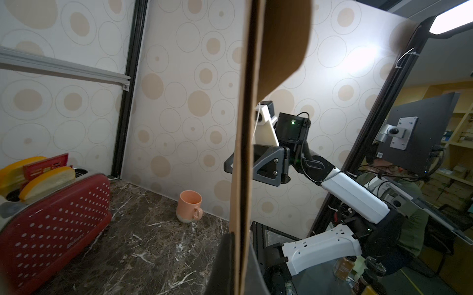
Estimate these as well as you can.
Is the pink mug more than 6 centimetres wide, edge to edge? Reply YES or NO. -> YES
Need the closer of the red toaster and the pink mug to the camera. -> the red toaster
